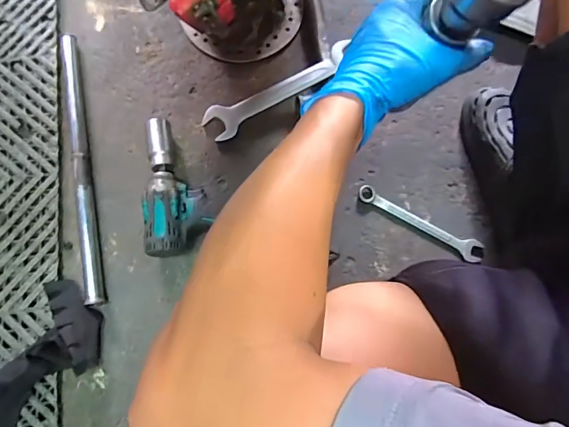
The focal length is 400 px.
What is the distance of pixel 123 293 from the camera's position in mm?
578

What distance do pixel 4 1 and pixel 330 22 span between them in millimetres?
564

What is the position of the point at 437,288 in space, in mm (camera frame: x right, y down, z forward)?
(123, 61, 335)

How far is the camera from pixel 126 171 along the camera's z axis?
0.618m

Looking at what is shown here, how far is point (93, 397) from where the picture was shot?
1.779 feet

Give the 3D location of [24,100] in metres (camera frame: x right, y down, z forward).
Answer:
(-0.422, -0.184, 0.614)

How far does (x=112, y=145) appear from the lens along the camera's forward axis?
623 millimetres

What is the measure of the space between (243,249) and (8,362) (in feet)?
1.721

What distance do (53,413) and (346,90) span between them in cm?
56.3

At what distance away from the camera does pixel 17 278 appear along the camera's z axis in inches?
21.92

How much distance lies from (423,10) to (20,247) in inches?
23.63

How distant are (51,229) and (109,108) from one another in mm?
216

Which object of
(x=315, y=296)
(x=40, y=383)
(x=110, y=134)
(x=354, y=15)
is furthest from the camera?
(x=354, y=15)

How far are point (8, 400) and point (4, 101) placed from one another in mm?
455

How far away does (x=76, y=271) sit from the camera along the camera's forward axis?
1.889 feet

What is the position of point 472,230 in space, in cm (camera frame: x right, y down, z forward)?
(28.7, 2.6, 64.4)

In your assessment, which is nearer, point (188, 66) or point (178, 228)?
point (178, 228)

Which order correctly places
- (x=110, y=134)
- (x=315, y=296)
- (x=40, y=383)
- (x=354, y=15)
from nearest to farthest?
(x=315, y=296) < (x=40, y=383) < (x=110, y=134) < (x=354, y=15)

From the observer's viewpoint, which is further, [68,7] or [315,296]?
[68,7]

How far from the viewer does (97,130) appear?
62.2cm

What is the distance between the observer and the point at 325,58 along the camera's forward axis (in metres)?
0.651

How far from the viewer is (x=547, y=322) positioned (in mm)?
337

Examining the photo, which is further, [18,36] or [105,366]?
[18,36]
